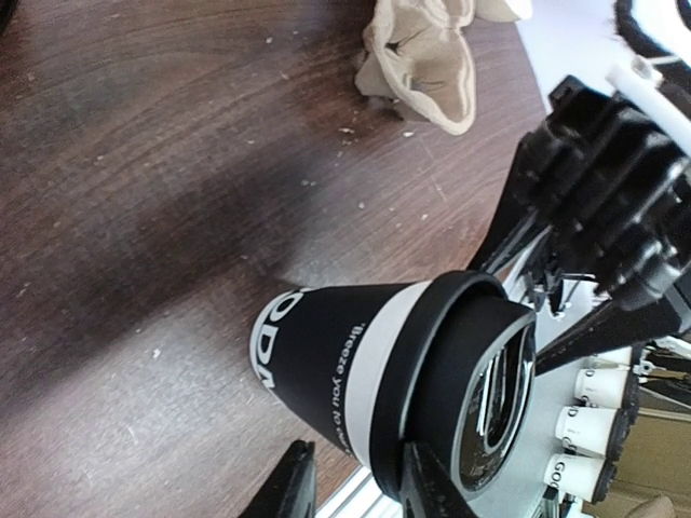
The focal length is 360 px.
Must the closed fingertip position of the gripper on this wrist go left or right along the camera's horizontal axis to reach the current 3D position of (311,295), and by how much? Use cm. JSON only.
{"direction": "left", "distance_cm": 2.1}

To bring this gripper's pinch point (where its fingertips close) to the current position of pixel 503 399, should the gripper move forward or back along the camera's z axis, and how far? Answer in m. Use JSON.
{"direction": "forward", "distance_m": 0.026}

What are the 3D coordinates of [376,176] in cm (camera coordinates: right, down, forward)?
(1.4, -6.3, 23.8)

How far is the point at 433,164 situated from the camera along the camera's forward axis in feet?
0.916

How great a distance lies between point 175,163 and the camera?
154 millimetres

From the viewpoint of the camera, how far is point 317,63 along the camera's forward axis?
20.4cm

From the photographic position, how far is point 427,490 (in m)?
0.066

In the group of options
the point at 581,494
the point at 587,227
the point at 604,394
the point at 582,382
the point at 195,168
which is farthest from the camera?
the point at 582,382

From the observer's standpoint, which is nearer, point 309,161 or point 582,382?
point 309,161

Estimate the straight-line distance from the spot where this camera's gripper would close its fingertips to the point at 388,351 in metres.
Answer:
0.032

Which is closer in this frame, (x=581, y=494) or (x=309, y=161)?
(x=309, y=161)

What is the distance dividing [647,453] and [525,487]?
228.6 centimetres

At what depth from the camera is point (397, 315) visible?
108 millimetres

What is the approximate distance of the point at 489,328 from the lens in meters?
0.098

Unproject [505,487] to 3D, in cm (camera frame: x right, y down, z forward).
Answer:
(20.6, 29.8, 40.9)

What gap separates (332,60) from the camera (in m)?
0.210

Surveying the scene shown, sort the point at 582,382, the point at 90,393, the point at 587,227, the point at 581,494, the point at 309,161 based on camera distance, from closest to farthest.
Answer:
the point at 587,227
the point at 90,393
the point at 309,161
the point at 581,494
the point at 582,382

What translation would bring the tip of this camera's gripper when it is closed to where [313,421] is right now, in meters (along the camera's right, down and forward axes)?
(-0.017, 0.005, 0.038)

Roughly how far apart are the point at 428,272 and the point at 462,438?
0.619ft

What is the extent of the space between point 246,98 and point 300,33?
0.210ft

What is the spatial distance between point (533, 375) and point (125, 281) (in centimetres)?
18.0

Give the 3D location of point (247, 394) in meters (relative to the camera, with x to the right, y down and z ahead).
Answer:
(-0.058, 0.067, 0.181)

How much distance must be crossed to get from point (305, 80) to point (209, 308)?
14.3cm

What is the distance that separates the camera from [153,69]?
14.1 centimetres

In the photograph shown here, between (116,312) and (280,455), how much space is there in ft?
0.406

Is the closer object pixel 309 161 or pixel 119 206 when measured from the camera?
pixel 119 206

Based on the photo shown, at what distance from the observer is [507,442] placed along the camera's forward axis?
12.2 cm
